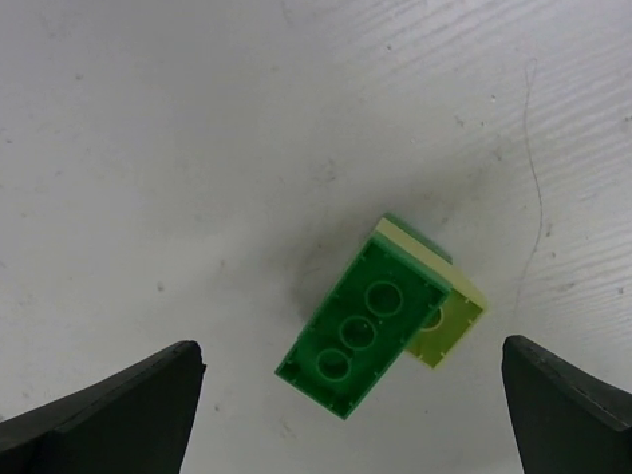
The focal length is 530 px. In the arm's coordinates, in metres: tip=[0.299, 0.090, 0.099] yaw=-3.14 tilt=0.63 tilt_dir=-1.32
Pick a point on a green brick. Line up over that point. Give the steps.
Green brick: pixel (380, 304)
Going straight down, the gripper lands at: (370, 313)
Gap right in the image ≈ 0.004 m
Gap up in the image ≈ 0.003 m
Image right, in the arm's axes = (cos(yaw), sin(yaw)) = (cos(-3.14), sin(-3.14)) = (-1.000, -0.002)
Image up, in the arm's axes = (-sin(yaw), cos(yaw)) = (0.002, -1.000)
Move = gap right * image right + gap up * image up = 0.004 * (-1.000, -0.002) + 0.003 * (0.002, -1.000) = (-0.004, -0.003) m
New position = tip + move = (0.299, 0.090) + (-0.004, -0.003) = (0.295, 0.087) m
Distance to move = sqrt((-0.004)^2 + (-0.003)^2) = 0.005 m
Lined up to begin with (within 0.02 m)? 0.005 < 0.02, so yes
